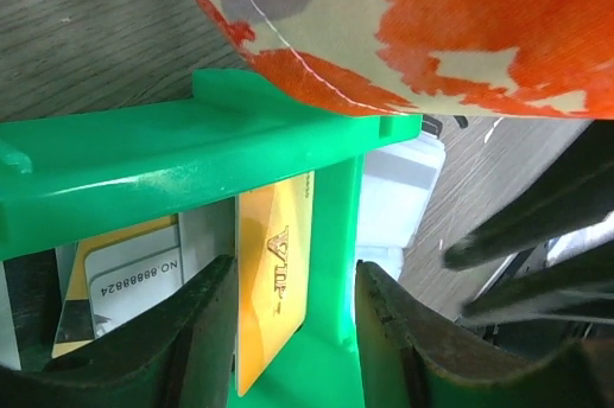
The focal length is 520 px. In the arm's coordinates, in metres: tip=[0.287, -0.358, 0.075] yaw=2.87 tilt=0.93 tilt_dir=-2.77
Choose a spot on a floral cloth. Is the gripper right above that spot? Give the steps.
Floral cloth: at (608, 17)
Going straight down, the gripper lands at: (256, 248)
Error right in the picture ~ -0.027 m, after correcting for the viewing angle (in raw pixels, the point is right of the landing spot)
Error up in the picture ~ 0.069 m
Picture right, in the arm's axes = (cos(yaw), sin(yaw)) = (cos(2.87), sin(2.87)) = (-0.963, 0.268)
Picture up, in the arm's axes = (-sin(yaw), cos(yaw)) = (-0.268, -0.963)
Move = error right * picture right + error up * picture up = -0.027 * (-0.963, 0.268) + 0.069 * (-0.268, -0.963) = (0.008, -0.074) m
Target = tip + move = (0.287, -0.358) + (0.008, -0.074) = (0.295, -0.432) m
Length of the move = sqrt(0.008**2 + (-0.074)**2) = 0.074 m
Lined up (within 0.02 m)? 0.074 >= 0.02, so no
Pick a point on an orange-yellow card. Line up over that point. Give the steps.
Orange-yellow card: at (272, 206)
Going straight down, the gripper lands at: (256, 248)
Error right in the picture ~ 0.008 m
Error up in the picture ~ 0.011 m
Picture right, in the arm's axes = (cos(yaw), sin(yaw)) = (cos(2.87), sin(2.87)) = (-0.963, 0.268)
Picture up, in the arm's axes = (-sin(yaw), cos(yaw)) = (-0.268, -0.963)
Move = error right * picture right + error up * picture up = 0.008 * (-0.963, 0.268) + 0.011 * (-0.268, -0.963) = (-0.011, -0.008) m
Target = tip + move = (0.287, -0.358) + (-0.011, -0.008) = (0.276, -0.366) m
Length of the move = sqrt((-0.011)**2 + (-0.008)**2) = 0.014 m
Lined up before the move (within 0.02 m)? 0.014 < 0.02, so yes
